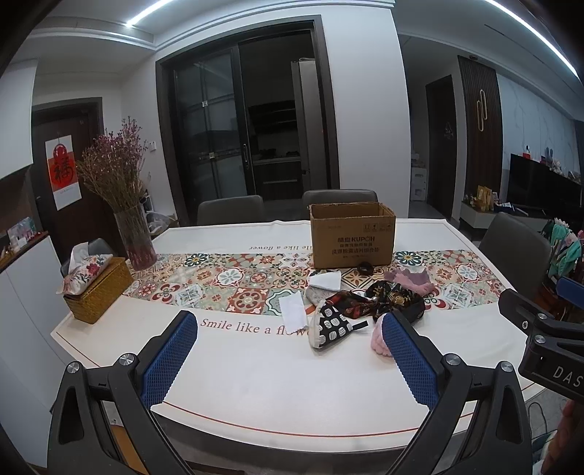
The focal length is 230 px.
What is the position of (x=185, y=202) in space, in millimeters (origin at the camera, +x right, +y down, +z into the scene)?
(-1061, -467, 2091)

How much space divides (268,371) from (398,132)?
1.76 meters

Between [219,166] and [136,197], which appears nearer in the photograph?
[136,197]

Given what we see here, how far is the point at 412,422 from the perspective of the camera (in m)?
0.23

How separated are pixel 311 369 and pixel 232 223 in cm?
88.6

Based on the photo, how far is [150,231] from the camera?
75.35 inches

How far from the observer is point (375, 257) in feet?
1.99

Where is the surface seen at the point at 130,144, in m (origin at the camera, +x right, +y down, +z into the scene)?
(-0.579, -0.381, 0.603)

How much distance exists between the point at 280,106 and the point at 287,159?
0.97 meters

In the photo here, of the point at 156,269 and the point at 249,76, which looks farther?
the point at 249,76

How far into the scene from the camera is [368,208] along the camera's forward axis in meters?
0.69

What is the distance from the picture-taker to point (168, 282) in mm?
658

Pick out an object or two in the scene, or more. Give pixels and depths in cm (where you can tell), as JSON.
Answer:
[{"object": "tissue box", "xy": [96, 289]}, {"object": "table", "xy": [256, 384], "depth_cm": 34.0}]

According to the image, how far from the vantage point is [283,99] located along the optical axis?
3164 millimetres

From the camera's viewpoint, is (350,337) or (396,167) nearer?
(350,337)

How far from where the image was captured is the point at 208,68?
144.0 cm

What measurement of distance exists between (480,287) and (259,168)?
3.67 m

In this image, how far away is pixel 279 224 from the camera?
1000 millimetres
